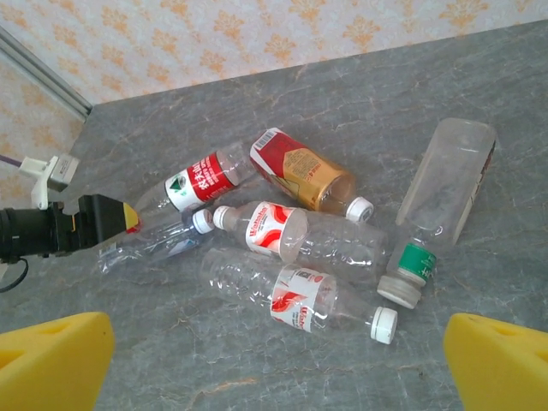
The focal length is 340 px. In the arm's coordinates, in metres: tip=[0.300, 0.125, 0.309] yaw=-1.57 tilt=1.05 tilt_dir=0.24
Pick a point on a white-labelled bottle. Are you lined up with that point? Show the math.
White-labelled bottle: pixel (305, 299)
Spot straight below the gripper: (393, 382)
Gap right in the image ≈ -0.065 m
Gap up in the image ≈ 0.072 m
Image right, in the arm's axes = (cos(yaw), sin(yaw)) = (cos(-1.57), sin(-1.57)) = (0.001, -1.000)
Image up, in the arm's axes = (-sin(yaw), cos(yaw)) = (1.000, 0.001)
Move = gap right · image right + gap up · image up = -0.065 · (0.001, -1.000) + 0.072 · (1.000, 0.001) = (0.072, 0.065) m
Target = tip + move = (0.300, 0.125) + (0.072, 0.065) = (0.372, 0.190) m
Length of the move = √(0.072² + 0.065²) = 0.097 m
Lined up (within 0.02 m)? 0.097 ≥ 0.02, so no
